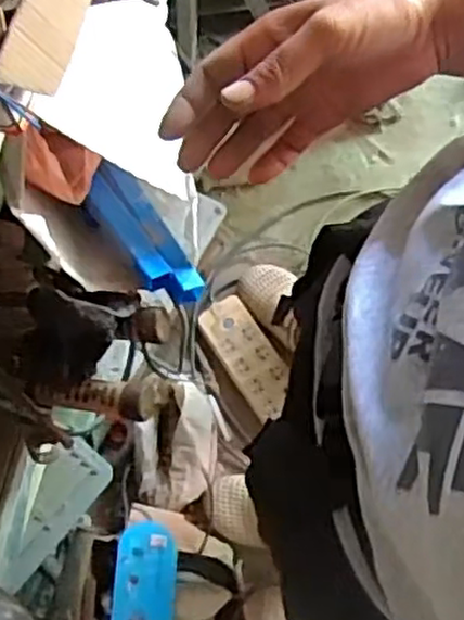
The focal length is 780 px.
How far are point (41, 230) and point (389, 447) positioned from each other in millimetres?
364

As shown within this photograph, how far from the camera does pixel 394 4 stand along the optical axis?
1.230 feet

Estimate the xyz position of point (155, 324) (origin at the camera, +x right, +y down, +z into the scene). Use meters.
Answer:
(-0.063, 0.010, 0.642)

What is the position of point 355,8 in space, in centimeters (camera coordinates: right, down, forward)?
(6.0, -14.7, 36.9)

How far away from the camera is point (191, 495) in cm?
121.7

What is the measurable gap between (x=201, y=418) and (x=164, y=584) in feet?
0.912

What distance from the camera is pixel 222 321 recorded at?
1.347m

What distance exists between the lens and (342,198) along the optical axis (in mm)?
1419

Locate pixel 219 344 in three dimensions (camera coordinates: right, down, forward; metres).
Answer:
(-0.023, 0.055, 1.329)

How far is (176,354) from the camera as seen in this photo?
1299 millimetres

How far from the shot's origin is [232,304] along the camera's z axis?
1364mm

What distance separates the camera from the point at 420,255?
377 mm

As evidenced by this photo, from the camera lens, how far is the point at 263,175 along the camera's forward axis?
45.1cm

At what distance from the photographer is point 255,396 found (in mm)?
1311

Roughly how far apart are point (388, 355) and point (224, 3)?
1.313 metres
